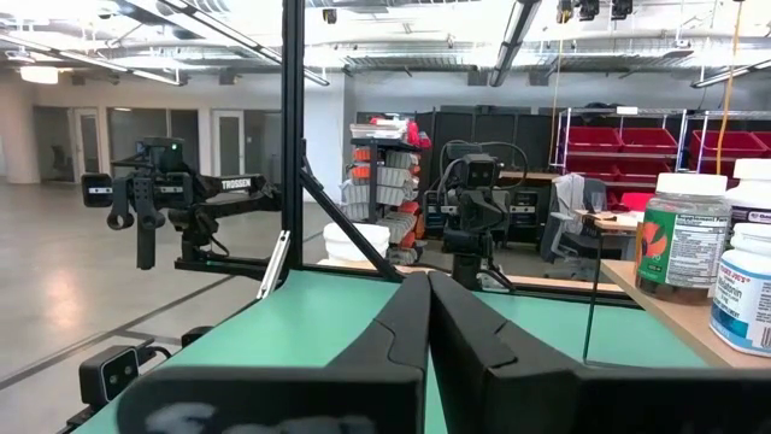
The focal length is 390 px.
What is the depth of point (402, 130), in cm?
286.1
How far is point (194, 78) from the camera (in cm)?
484.8
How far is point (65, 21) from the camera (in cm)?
435.1
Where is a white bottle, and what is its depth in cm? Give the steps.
Position in the image: (740, 321)
Edges: (740, 223), (740, 351)
Apparent size = 351 - 223 = 128 px
Real size: about 8.7 cm
Depth = focal length * real size / apparent size = 390 * 8.7 / 128 = 26.5 cm
